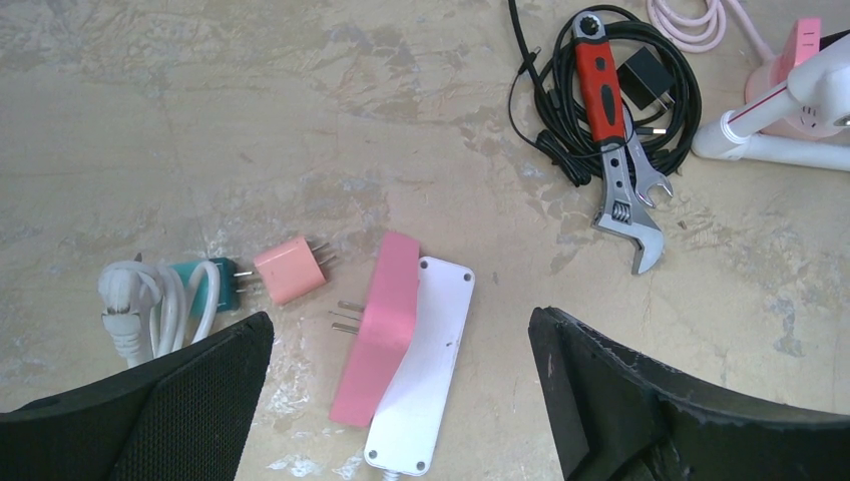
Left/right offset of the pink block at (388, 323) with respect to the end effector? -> Something like 16 mm to the left.
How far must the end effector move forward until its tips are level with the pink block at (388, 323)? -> Around 48 mm forward.
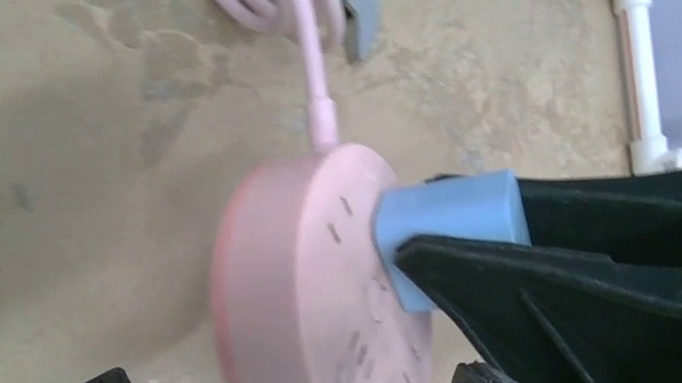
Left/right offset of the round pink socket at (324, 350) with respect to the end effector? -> Something like 6 mm to the right.
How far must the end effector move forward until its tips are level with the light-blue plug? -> Around 48 mm forward.
